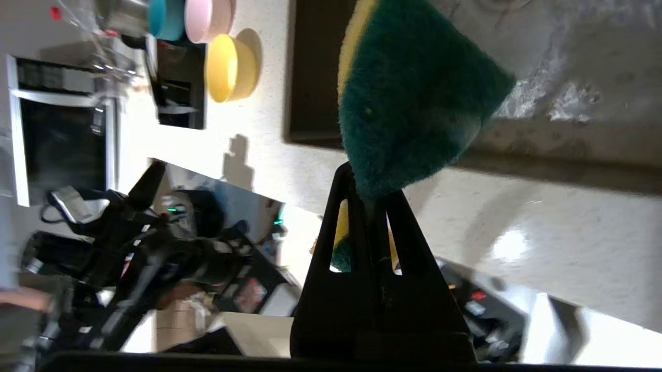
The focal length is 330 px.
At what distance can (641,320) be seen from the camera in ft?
0.832

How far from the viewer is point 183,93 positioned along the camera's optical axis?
87.9cm

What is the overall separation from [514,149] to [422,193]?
219 mm

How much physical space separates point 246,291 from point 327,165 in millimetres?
347

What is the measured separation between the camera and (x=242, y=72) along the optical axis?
62.7 cm

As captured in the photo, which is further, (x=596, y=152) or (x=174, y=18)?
(x=174, y=18)

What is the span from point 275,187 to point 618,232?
499 mm

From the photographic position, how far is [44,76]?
1.119 meters

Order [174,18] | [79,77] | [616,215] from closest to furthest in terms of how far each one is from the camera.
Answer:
[616,215]
[174,18]
[79,77]

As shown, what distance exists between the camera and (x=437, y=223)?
0.371 m

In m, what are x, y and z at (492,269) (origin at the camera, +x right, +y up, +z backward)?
(0.159, -0.081, -0.328)

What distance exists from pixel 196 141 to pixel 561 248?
2.629ft

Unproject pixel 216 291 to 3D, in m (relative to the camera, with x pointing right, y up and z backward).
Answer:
(-0.241, -0.215, -0.684)

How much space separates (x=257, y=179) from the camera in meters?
0.666

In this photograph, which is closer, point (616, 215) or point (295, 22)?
point (616, 215)

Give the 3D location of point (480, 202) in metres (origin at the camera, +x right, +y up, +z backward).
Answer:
(0.149, -0.015, -0.333)

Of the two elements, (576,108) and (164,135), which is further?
(164,135)

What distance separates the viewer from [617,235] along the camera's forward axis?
0.260 m

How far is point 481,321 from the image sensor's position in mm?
1034

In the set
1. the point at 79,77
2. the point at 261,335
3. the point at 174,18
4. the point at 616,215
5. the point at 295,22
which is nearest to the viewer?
the point at 616,215

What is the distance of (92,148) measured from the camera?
4.405ft

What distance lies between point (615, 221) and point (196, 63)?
2.965 feet

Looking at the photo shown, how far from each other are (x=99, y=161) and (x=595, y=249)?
1.635m
